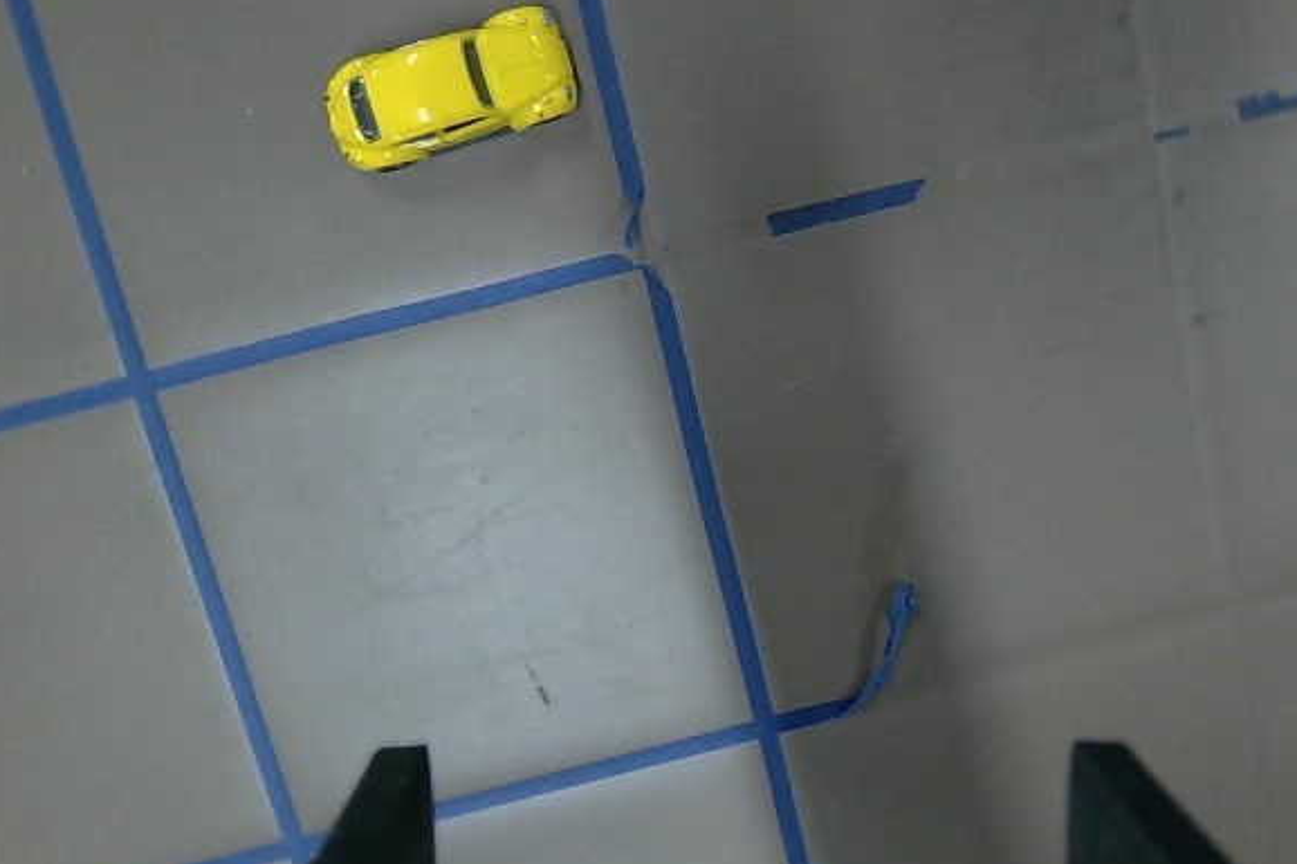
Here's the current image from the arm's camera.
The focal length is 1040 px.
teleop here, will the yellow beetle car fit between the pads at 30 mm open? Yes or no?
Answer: No.
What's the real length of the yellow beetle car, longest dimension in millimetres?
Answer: 104
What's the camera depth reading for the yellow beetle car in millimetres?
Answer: 424
